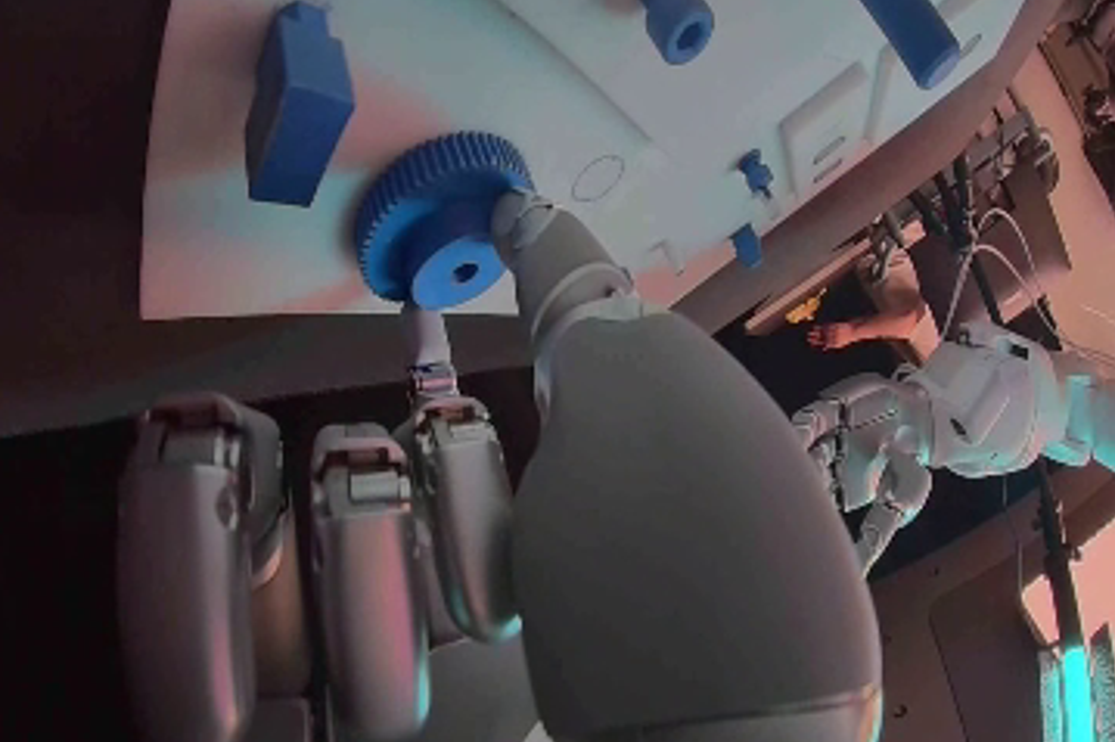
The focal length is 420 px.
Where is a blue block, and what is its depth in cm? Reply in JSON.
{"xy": [299, 97], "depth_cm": 5.0}
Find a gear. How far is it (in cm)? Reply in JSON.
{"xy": [442, 218], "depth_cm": 11.3}
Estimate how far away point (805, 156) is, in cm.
19.7
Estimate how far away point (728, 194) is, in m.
0.22
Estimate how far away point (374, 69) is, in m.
0.08
